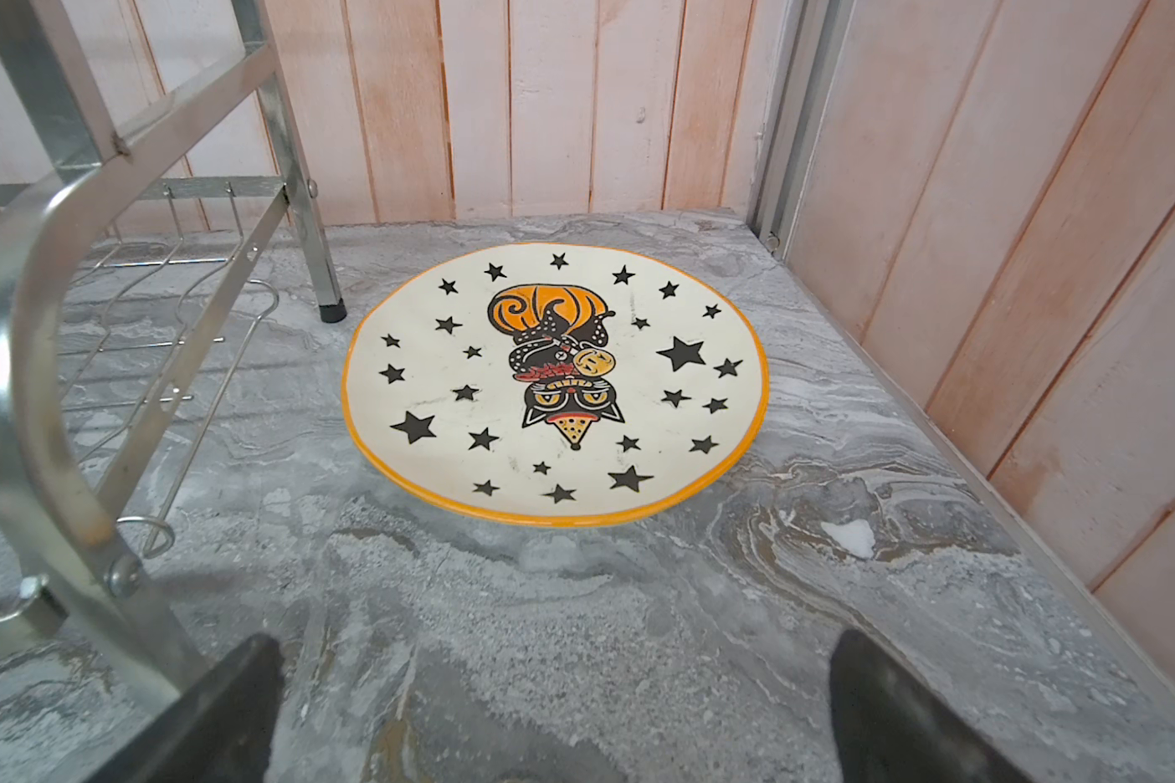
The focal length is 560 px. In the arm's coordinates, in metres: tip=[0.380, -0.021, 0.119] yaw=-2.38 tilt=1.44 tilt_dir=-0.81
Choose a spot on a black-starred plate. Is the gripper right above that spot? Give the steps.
Black-starred plate: at (554, 380)
Where the gripper would land: below the image
Offset right in the image ≈ -0.005 m
Offset up in the image ≈ 0.196 m
Image right, in the arm's axes = (cos(yaw), sin(yaw)) = (cos(-2.38), sin(-2.38)) = (-0.724, -0.690)
Image up, in the arm's axes = (-sin(yaw), cos(yaw)) = (0.690, -0.724)
Move = offset right × image right + offset up × image up = -0.005 × (-0.724, -0.690) + 0.196 × (0.690, -0.724) = (0.139, -0.138) m
Target = tip + move = (0.380, -0.021) + (0.139, -0.138) = (0.519, -0.159) m
Distance to move = √(0.139² + (-0.138)²) = 0.196 m
Lined up (within 0.02 m)? 0.196 ≥ 0.02, so no
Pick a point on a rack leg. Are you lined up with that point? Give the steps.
Rack leg: at (48, 409)
Where the gripper would land: below the image
Offset right in the image ≈ -0.116 m
Offset up in the image ≈ 0.046 m
Image right, in the arm's axes = (cos(yaw), sin(yaw)) = (cos(-2.38), sin(-2.38)) = (-0.724, -0.690)
Image up, in the arm's axes = (-sin(yaw), cos(yaw)) = (0.690, -0.724)
Move = offset right × image right + offset up × image up = -0.116 × (-0.724, -0.690) + 0.046 × (0.690, -0.724) = (0.116, 0.047) m
Target = tip + move = (0.380, -0.021) + (0.116, 0.047) = (0.496, 0.026) m
Distance to move = √(0.116² + 0.047²) = 0.125 m
Lined up (within 0.02 m)? 0.125 ≥ 0.02, so no
